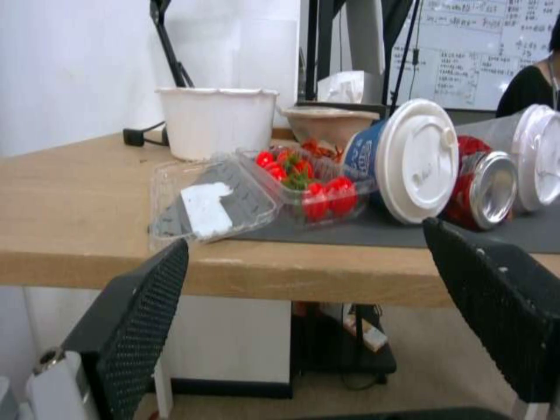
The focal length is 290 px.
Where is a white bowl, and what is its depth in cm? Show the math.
Location: (209, 121)
Endpoints: (166, 124), (272, 124)
Size in the image = 272 - 166 = 106 px
Actual size ≈ 17.8 cm
Depth = focal length * actual size / size in the image = 290 * 17.8 / 106 = 48.7 cm
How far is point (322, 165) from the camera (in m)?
0.346
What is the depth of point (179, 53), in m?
0.781
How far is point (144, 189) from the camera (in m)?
0.349
